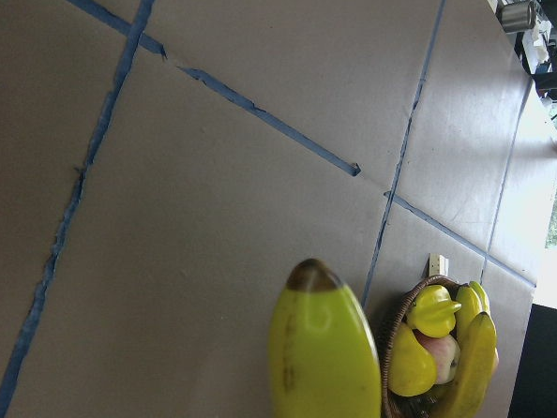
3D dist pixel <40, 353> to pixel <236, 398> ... 8.0 inches.
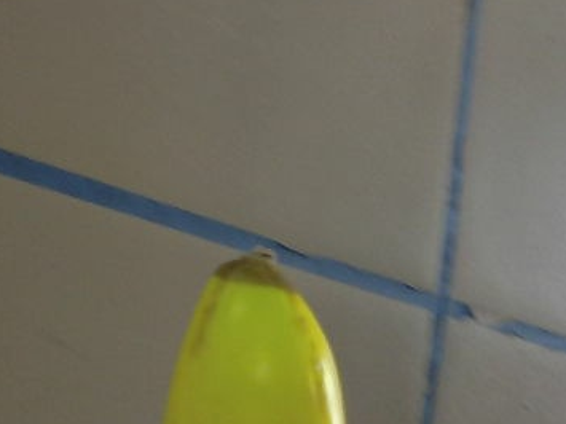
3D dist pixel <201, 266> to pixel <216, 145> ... 2.4 inches.
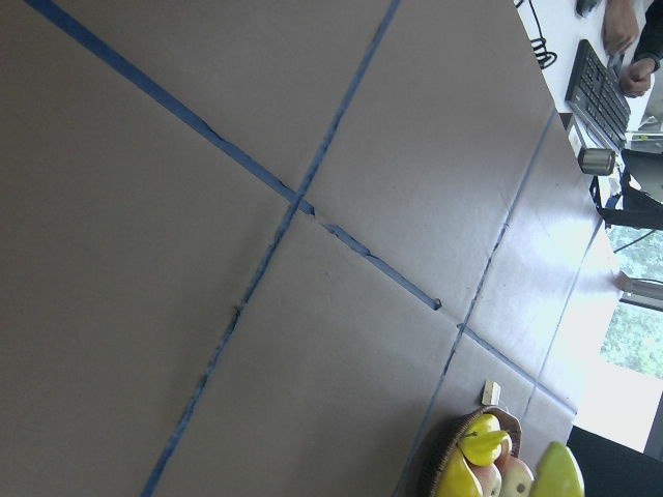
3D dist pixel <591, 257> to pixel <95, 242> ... 42.7 inches.
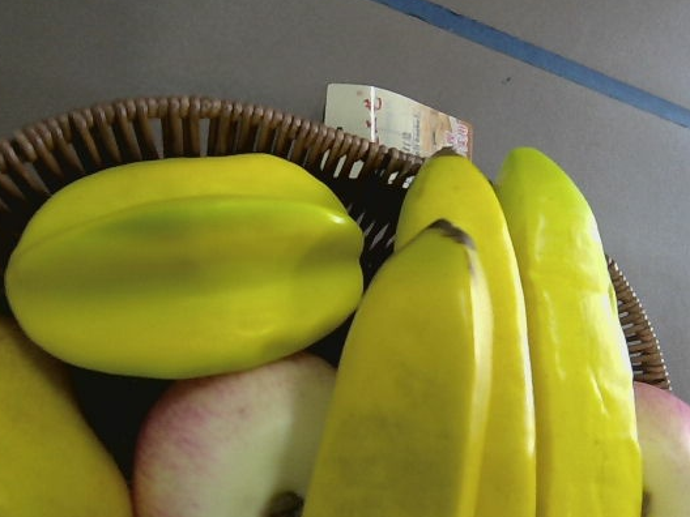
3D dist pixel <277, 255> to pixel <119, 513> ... 3.1 inches.
